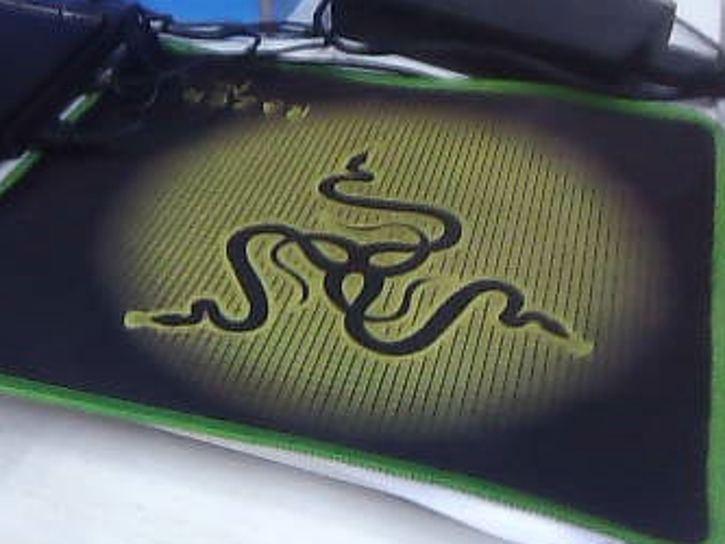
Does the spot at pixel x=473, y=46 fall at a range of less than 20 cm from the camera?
No.
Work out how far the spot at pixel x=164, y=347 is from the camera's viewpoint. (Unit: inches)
13.0 in.
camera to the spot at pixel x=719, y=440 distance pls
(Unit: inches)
12.2 in.
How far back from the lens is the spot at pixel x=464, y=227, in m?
0.396 m.
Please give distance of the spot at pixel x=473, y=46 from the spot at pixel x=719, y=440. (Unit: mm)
240 mm.
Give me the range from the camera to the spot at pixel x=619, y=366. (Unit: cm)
33.5 cm.
